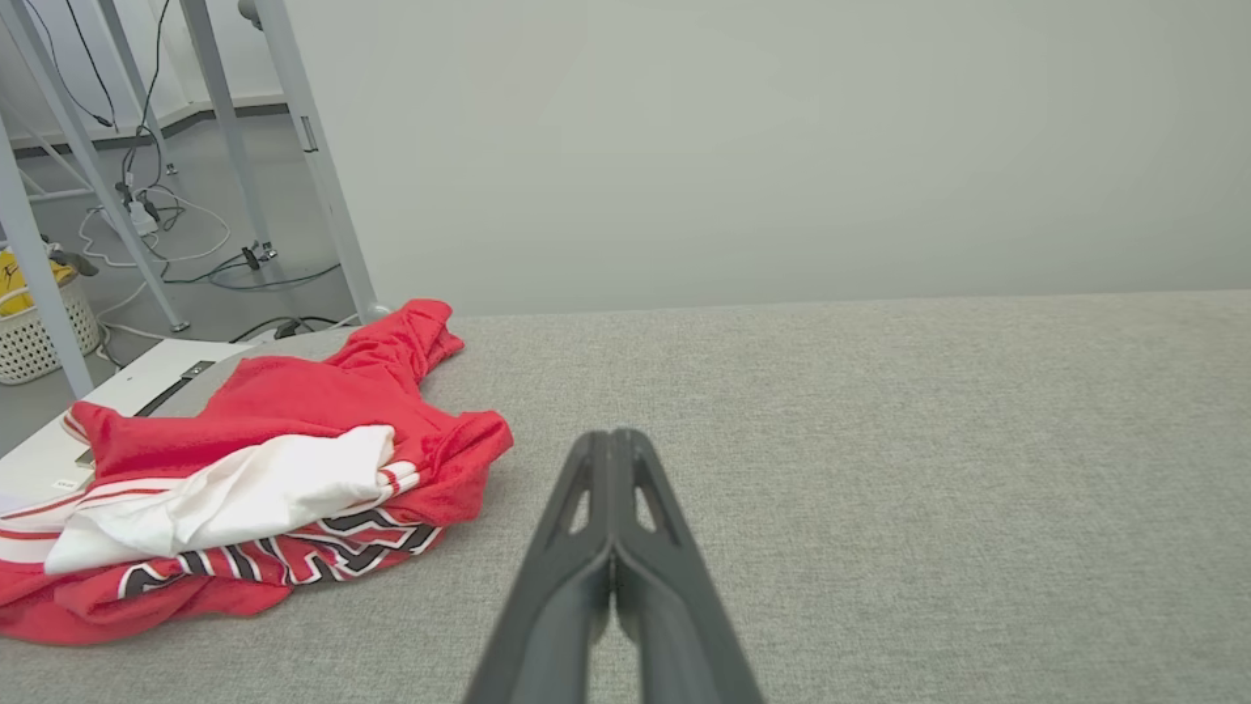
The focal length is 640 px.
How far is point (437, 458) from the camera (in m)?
0.273
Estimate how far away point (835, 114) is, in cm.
57.1
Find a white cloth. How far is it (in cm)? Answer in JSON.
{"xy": [300, 479], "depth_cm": 25.5}
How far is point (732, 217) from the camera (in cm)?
64.2
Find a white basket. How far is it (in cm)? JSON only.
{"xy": [3, 346], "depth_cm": 111.9}
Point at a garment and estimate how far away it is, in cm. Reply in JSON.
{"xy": [195, 486], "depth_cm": 25.6}
